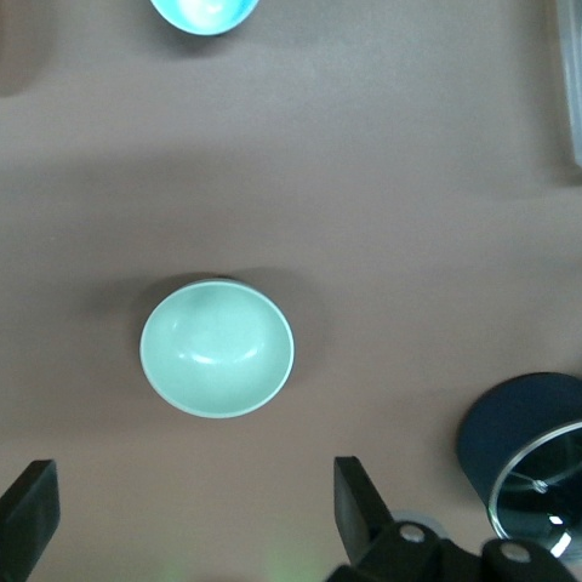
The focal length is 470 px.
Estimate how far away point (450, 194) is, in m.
0.406
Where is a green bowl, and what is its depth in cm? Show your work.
Location: (216, 346)
Edge pixels: (166, 299), (267, 400)
Apparent size = sqrt((267 - 166)^2 + (400 - 299)^2) = 143 px
True size ≈ 13.3 cm
Distance from the camera = focal length * true size / apparent size = 470 * 13.3 / 143 = 43.7 cm
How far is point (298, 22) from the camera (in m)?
0.358
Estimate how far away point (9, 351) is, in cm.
47.4
